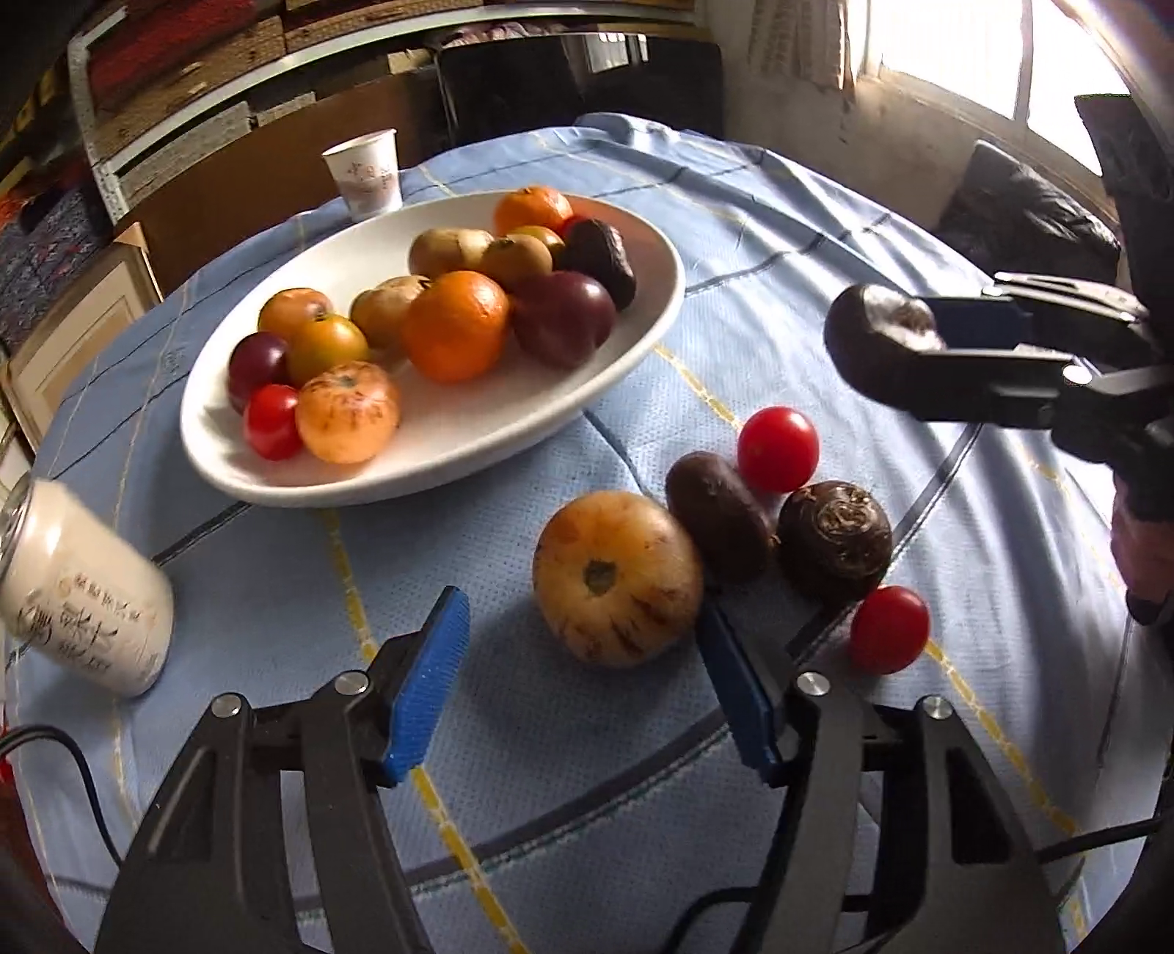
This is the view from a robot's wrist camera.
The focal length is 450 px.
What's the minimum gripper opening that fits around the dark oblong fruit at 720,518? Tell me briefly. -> It measures about 2.0 centimeters.
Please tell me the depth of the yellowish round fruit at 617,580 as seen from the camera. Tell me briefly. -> About 10.6 centimeters from the camera.
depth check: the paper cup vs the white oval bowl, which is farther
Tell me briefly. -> The paper cup lies farther out.
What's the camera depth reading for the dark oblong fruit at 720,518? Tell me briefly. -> Its depth is about 11.1 centimeters.
